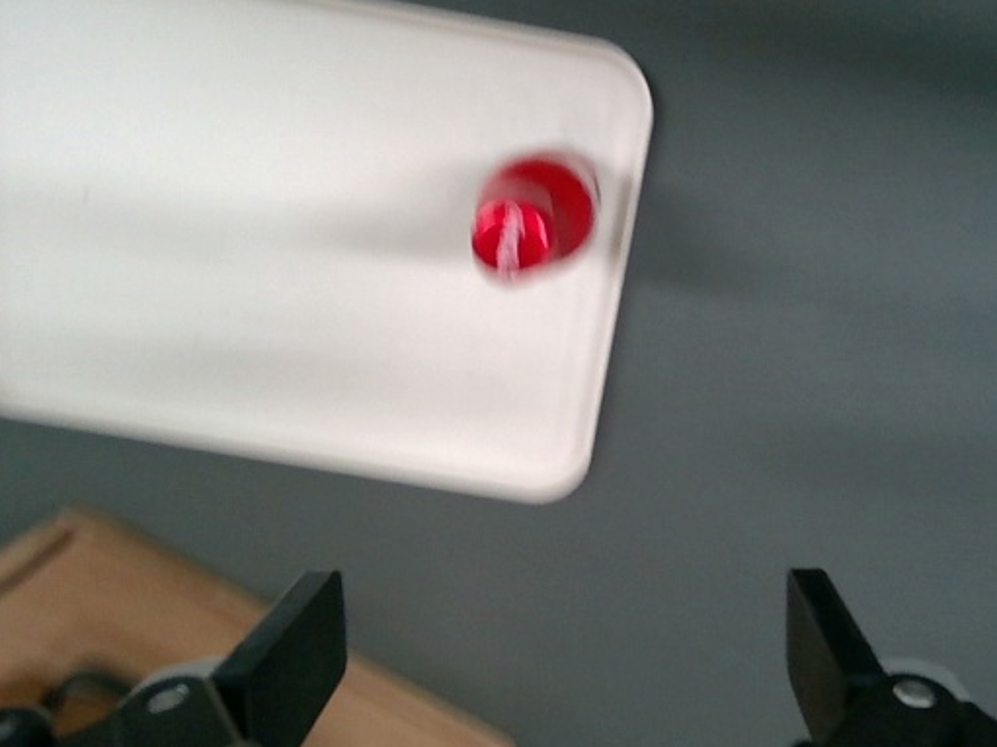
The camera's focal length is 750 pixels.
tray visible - True.
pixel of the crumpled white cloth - No crumpled white cloth visible.
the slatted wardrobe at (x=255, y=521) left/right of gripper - Not in this picture.
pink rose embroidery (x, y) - No pink rose embroidery in view.
